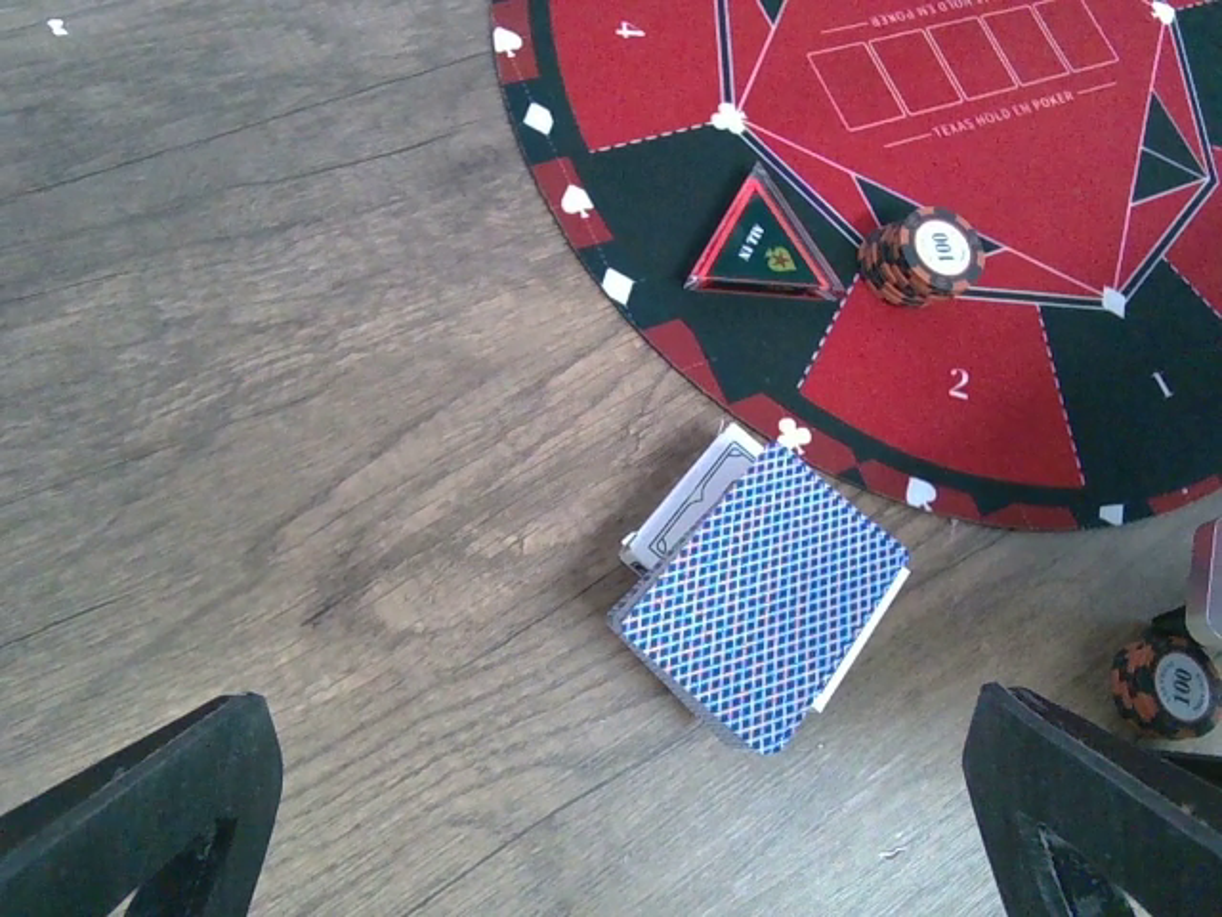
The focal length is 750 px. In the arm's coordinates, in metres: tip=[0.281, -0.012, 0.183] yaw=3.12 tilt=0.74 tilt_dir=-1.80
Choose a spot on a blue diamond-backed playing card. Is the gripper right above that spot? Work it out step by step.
Blue diamond-backed playing card: pixel (757, 616)
Where the gripper would land: (531, 704)
Offset right in the image ≈ 0.070 m
Offset up in the image ≈ 0.028 m
Image right, in the arm's axes = (cos(yaw), sin(yaw)) = (cos(3.12), sin(3.12)) = (-1.000, 0.022)
Image up, in the arm's axes = (-sin(yaw), cos(yaw)) = (-0.022, -1.000)
Move = offset right × image right + offset up × image up = 0.070 × (-1.000, 0.022) + 0.028 × (-0.022, -1.000) = (-0.071, -0.026) m
Goal = tip + move = (0.281, -0.012) + (-0.071, -0.026) = (0.210, -0.038) m
Distance to move = √((-0.071)² + (-0.026)²) = 0.076 m
Lined up (within 0.02 m)? 0.076 ≥ 0.02, so no
